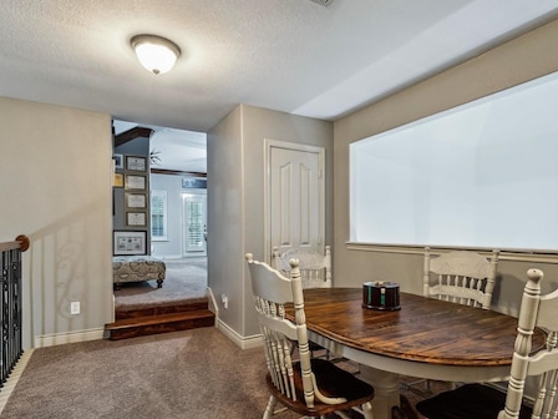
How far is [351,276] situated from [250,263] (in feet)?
7.54

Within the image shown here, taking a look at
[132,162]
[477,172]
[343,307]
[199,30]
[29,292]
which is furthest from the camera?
[132,162]

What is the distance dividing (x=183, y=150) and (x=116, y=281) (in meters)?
3.54

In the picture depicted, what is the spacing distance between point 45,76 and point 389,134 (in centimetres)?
309

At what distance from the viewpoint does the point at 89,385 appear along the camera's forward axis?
8.34 ft

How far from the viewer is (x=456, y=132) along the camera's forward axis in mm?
2905

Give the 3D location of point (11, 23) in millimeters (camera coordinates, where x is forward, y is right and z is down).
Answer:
(2200, -1637, -1135)

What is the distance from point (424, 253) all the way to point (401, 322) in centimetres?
137

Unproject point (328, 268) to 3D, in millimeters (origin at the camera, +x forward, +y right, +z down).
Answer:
(2715, 401, 485)

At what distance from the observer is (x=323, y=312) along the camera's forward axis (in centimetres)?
184

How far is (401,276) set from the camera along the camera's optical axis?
3.05m

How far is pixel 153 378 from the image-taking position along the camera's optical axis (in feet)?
8.71

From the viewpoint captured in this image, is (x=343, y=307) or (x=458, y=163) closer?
(x=343, y=307)

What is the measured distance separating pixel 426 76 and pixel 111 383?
3536 millimetres

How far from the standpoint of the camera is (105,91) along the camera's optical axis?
10.6 ft

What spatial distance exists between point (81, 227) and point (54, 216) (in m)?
0.26

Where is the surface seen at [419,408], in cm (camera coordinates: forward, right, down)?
(134, 58, 82)

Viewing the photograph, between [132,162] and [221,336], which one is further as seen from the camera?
[132,162]

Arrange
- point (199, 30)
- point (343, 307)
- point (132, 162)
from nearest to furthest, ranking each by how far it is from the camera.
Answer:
1. point (343, 307)
2. point (199, 30)
3. point (132, 162)

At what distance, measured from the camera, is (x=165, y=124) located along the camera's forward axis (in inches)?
166

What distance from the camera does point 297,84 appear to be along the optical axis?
307 cm

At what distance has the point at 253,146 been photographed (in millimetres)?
3551

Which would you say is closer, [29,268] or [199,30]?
[199,30]
